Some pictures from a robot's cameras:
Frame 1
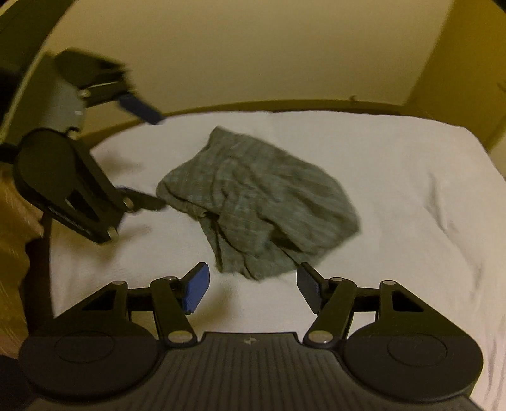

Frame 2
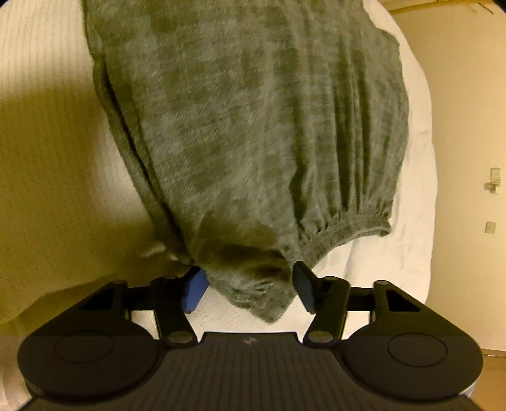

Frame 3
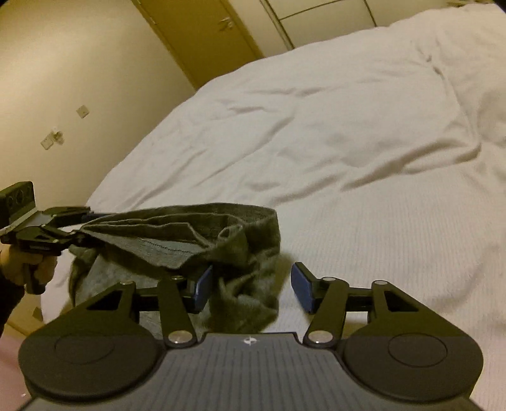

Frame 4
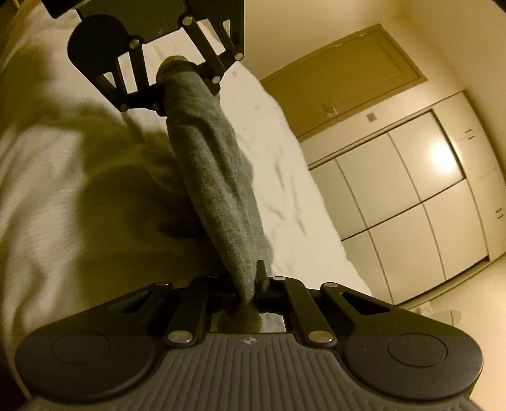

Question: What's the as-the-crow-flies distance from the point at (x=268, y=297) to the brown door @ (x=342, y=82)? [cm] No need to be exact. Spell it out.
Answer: two hundred thirty-eight centimetres

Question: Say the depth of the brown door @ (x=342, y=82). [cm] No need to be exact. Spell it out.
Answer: one hundred eighty-eight centimetres

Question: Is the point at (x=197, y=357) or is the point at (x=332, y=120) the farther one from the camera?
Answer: the point at (x=332, y=120)

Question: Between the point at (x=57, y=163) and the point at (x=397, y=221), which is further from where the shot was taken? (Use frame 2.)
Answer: the point at (x=397, y=221)

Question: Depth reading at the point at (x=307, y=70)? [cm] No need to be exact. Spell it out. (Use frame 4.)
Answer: two hundred four centimetres

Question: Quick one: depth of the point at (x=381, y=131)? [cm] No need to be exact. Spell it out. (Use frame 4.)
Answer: one hundred seventy-nine centimetres

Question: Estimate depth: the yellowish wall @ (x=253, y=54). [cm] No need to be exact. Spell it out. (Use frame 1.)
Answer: ninety-eight centimetres

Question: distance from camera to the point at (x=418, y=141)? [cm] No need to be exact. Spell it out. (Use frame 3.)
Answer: twenty-six centimetres

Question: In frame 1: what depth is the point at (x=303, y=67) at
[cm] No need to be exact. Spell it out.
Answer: one hundred fourteen centimetres

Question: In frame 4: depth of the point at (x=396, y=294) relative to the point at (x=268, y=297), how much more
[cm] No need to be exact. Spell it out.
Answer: one hundred eighty centimetres

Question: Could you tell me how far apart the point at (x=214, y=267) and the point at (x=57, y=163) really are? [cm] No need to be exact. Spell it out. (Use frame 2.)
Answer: ten centimetres

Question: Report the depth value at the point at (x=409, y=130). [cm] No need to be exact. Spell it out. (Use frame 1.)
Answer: forty-three centimetres

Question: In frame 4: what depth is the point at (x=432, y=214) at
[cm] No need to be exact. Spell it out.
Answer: one hundred sixty-nine centimetres

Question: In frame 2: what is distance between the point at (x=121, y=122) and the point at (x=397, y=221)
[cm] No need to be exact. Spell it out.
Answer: forty centimetres

